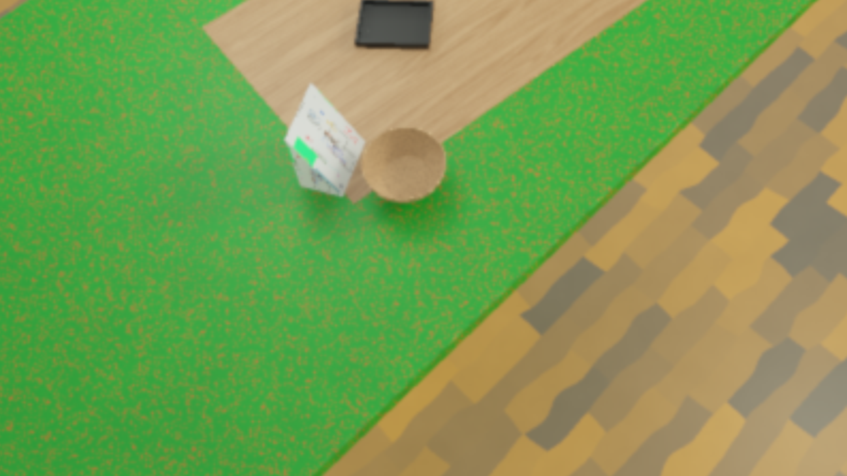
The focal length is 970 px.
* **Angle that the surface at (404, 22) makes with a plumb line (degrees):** 90
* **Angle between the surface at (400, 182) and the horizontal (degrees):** 1
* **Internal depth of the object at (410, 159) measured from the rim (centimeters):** 3.0
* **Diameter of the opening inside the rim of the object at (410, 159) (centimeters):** 8.7
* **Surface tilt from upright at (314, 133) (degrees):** 27
